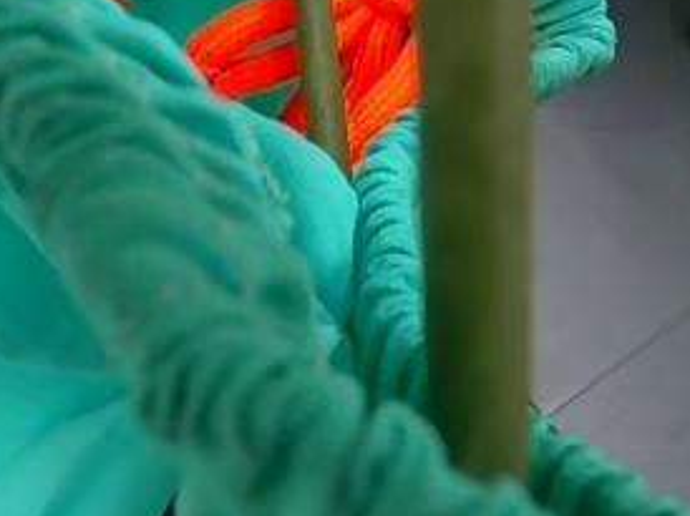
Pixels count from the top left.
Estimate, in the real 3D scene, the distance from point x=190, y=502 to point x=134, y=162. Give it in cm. That's roughly 2.7 centimetres.
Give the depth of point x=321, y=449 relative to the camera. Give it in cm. The depth is 7.3 centimetres.
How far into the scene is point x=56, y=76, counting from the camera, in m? It's 0.079 metres away.
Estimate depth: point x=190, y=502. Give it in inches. Estimated at 3.0 inches.
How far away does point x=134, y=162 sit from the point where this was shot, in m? Somewhere near 0.079 metres.
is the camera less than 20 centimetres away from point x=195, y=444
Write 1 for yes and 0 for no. 1
